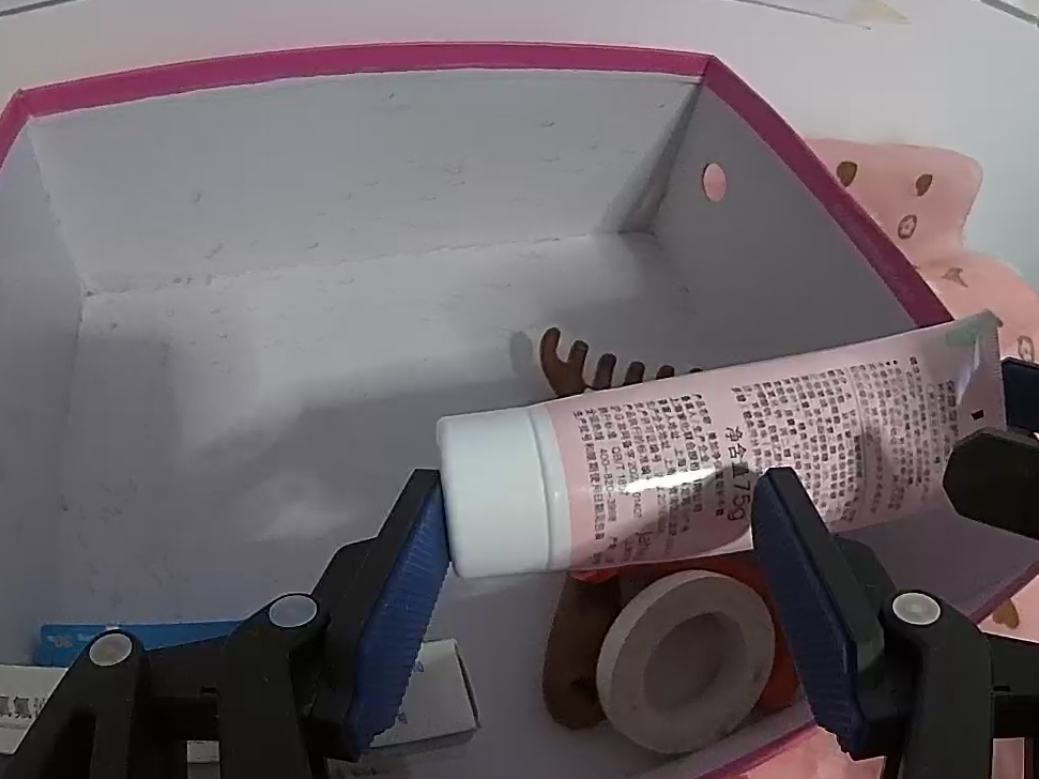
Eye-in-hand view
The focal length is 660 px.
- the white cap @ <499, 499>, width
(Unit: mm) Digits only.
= 21
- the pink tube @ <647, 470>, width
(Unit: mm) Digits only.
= 37
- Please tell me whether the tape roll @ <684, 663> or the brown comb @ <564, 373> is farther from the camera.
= brown comb
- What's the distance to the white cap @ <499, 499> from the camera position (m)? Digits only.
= 0.11
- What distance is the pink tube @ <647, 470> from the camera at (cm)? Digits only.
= 12
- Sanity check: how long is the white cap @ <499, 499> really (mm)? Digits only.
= 30
